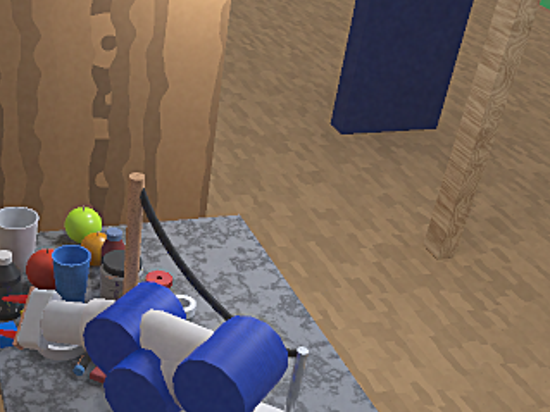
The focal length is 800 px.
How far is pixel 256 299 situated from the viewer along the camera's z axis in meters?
1.600

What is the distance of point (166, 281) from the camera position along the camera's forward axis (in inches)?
62.34

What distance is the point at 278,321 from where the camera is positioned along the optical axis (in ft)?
5.073

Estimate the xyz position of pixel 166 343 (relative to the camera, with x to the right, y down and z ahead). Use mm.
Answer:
(-142, 180, 1022)

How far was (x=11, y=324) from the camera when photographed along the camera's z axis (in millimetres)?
1365

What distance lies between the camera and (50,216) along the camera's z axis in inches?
77.14

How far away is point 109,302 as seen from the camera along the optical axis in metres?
1.119

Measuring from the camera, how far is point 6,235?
1497mm

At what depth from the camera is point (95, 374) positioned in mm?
1309

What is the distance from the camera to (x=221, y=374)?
92.4cm

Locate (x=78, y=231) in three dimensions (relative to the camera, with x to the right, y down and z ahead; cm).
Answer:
(-41.4, 5.4, 164.2)
